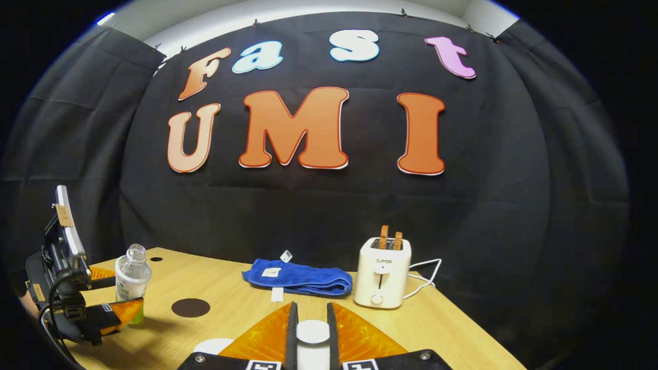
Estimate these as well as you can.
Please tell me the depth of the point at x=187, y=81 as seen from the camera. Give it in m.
about 0.793 m
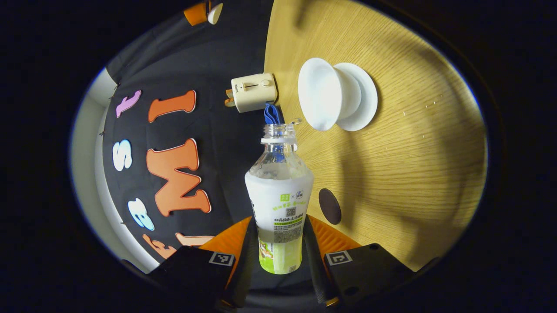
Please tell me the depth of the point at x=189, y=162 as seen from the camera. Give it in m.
about 0.503 m
